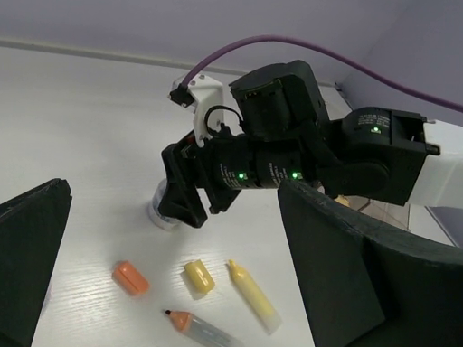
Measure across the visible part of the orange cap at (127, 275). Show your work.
Actual size ≈ 4.4 cm
Opposite edges: (117, 265), (144, 292)
Apparent size = √((144 - 117)² + (292 - 265)²) = 38 px
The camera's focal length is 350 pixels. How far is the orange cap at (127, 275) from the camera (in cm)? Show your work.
Depth = focal length · actual size / apparent size = 350 · 4.4 / 38 = 40.5 cm
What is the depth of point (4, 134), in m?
0.492
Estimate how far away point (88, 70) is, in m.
0.648
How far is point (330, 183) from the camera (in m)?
0.303
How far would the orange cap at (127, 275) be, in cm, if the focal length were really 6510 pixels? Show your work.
Depth = focal length · actual size / apparent size = 6510 · 4.4 / 38 = 753.8 cm
